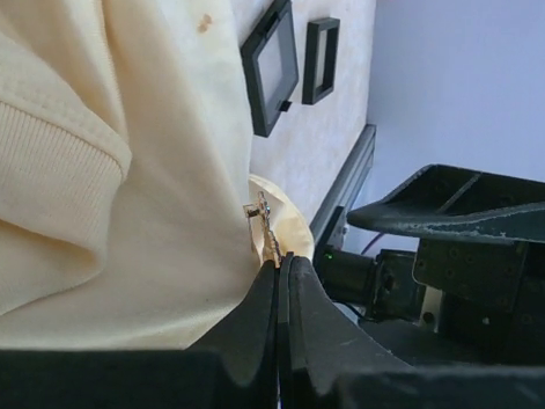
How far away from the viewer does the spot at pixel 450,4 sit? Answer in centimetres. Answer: 66.9 centimetres from the camera.
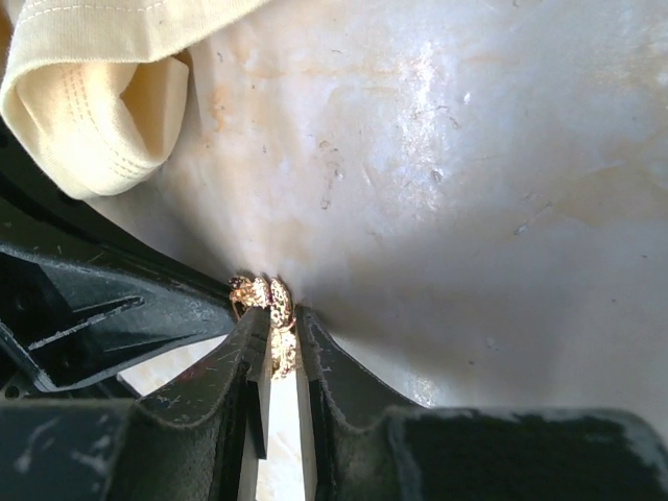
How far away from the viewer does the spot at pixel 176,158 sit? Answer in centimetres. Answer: 17.0 centimetres from the camera.
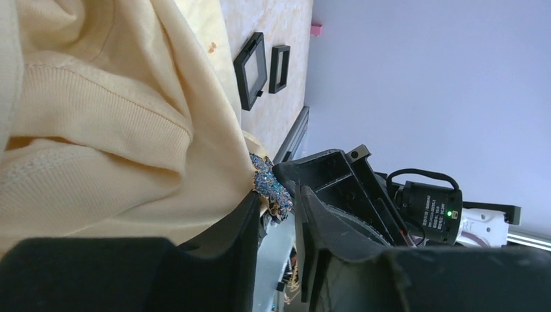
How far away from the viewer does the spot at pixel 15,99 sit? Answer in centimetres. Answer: 9.1 centimetres from the camera.
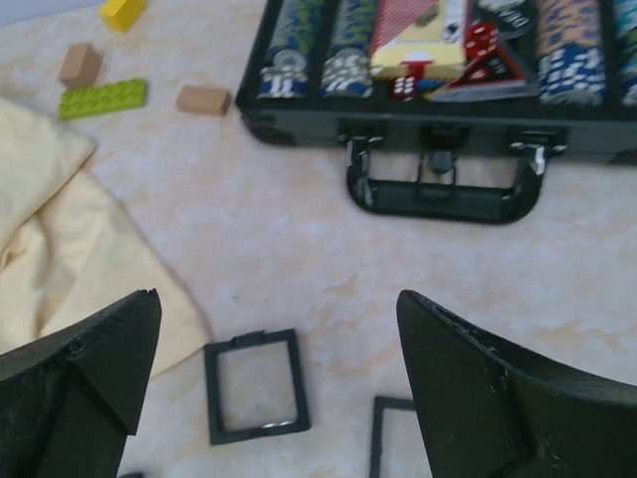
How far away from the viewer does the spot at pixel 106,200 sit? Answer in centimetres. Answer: 38.6 centimetres from the camera.
